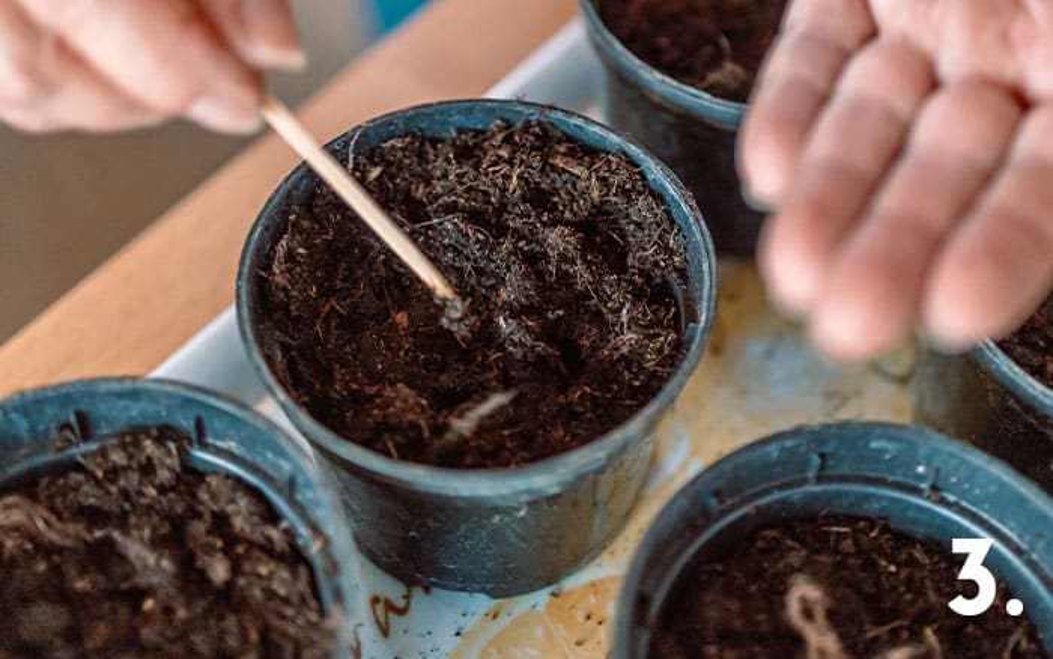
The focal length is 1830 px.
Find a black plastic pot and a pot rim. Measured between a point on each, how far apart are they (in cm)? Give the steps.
Black plastic pot: at (486, 503), depth ≈ 33.7 cm
Pot rim: at (534, 470), depth ≈ 32.2 cm
Gap across the image ≈ 1.1 cm
Depth gap = 33.7 - 32.2 = 1.5 cm
Straight-line distance = sqrt(gap across the image^2 + depth gap^2) = sqrt(1.1^2 + 1.5^2) = 1.9 cm
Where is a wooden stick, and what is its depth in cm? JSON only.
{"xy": [354, 194], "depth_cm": 33.0}
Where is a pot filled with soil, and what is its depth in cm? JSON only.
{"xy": [522, 349], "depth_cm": 35.5}
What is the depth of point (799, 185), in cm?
30.6
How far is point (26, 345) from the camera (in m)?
0.409
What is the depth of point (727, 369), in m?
0.414
